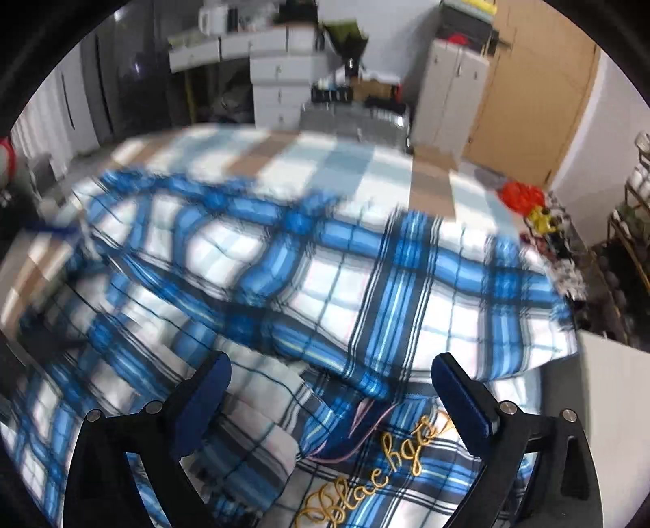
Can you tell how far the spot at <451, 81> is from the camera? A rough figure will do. ~29 inches.
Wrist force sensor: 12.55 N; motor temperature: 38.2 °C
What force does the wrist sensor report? 12.55 N
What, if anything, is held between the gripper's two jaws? The jaws are open and do not appear to be holding anything.
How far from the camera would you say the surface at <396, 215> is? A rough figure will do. ~7 inches.
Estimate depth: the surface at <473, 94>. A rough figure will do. ~29 inches.
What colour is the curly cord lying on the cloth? The curly cord is yellow-orange.
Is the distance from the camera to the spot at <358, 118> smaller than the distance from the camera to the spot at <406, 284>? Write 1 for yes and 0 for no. 0
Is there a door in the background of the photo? Yes, there is a door in the background.
